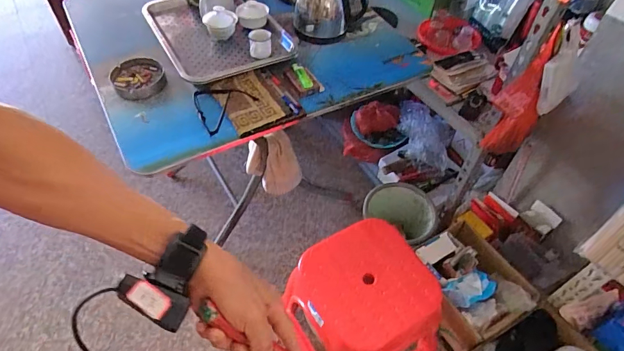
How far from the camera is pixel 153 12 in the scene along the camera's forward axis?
103.1 centimetres

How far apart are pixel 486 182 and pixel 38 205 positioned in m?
1.382

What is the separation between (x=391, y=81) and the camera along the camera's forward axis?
40.47 inches

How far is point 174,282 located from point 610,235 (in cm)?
86.8

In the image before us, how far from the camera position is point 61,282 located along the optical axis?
1359mm

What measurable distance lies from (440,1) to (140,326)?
144.1 cm

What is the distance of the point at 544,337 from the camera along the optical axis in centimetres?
107.4

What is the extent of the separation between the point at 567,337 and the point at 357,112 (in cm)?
102.8

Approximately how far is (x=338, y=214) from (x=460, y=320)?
61.1 centimetres

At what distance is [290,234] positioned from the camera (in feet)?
4.909

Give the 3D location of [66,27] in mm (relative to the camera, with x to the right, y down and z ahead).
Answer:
(-1225, -736, 2012)

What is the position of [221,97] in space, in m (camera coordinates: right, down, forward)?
(-0.199, -0.172, 0.891)

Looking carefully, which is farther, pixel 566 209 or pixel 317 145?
pixel 317 145

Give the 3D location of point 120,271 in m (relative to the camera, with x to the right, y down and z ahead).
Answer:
(-0.657, 0.329, 1.387)

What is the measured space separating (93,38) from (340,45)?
2.185ft

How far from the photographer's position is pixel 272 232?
1.505 m

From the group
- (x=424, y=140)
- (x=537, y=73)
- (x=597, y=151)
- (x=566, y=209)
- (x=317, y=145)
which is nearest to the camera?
(x=537, y=73)

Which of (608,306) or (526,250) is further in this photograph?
(526,250)

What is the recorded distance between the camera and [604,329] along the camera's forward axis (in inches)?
39.78

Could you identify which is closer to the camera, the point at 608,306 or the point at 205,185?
the point at 608,306

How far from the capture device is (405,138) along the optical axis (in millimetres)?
1598

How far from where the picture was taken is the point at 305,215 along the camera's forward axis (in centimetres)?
153.8

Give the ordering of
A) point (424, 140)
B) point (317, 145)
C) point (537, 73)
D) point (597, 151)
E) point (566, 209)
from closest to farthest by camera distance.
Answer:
point (537, 73)
point (597, 151)
point (566, 209)
point (424, 140)
point (317, 145)
